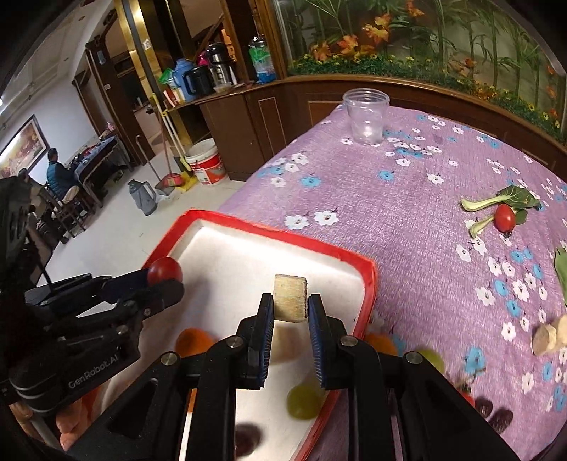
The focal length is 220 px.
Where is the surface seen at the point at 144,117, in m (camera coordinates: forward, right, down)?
(3.096, -2.899, -2.545)

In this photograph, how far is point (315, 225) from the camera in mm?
236

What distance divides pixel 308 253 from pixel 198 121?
80.27 inches

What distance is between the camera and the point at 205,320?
0.177 meters

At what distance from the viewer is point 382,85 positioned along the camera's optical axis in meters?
0.797

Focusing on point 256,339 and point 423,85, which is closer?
point 256,339

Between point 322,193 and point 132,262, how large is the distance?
5.713 feet

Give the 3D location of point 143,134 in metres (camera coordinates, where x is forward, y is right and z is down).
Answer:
(2.532, -2.292, -1.720)

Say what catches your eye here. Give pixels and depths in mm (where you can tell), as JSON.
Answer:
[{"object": "tray", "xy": [311, 245], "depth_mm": 183}, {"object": "pale tan fruit chunk", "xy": [290, 299], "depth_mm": 114}, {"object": "purple flowered cloth", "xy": [407, 213], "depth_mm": 220}, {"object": "clear plastic cup", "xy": [366, 115]}, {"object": "dark fruit", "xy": [248, 440]}, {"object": "green grape", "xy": [430, 358]}]

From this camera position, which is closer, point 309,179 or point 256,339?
point 256,339

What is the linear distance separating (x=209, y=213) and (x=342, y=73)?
114.6 centimetres

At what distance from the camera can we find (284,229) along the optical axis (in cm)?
24.2

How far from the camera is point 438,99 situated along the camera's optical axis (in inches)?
27.24

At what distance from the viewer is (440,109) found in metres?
0.726

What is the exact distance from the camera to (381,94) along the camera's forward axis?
27.4 cm

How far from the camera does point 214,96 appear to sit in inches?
42.72

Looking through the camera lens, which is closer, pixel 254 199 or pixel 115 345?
pixel 115 345

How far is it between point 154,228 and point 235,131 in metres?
1.047
